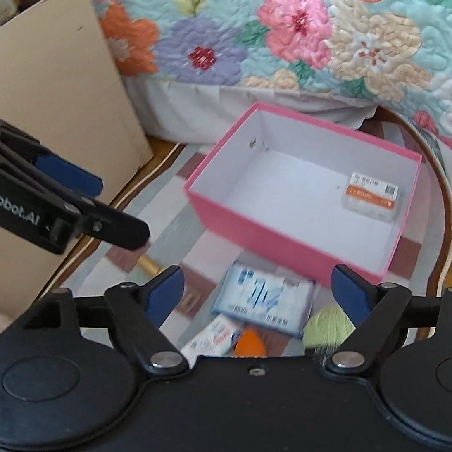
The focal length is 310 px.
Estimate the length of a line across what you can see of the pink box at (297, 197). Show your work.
Actual size ≈ 22.5 cm
Edge pixels: (273, 262), (326, 122)
Apparent size = √((326 - 273)² + (262 - 122)²) = 150 px
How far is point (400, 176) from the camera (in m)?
0.437
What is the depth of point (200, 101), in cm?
54.7
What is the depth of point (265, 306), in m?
0.390
